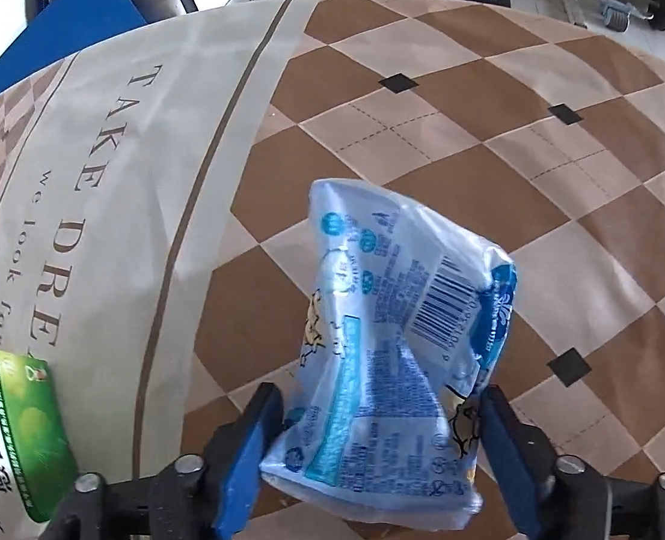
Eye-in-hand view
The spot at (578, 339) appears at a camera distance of 127 millimeters.
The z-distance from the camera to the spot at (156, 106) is 225 millimeters.
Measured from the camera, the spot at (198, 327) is 156 millimeters away.
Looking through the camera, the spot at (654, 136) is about 158 millimeters away.
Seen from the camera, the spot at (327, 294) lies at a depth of 104 millimeters.
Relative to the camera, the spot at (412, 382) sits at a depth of 96 millimeters.
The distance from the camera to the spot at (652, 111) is 164 millimeters.
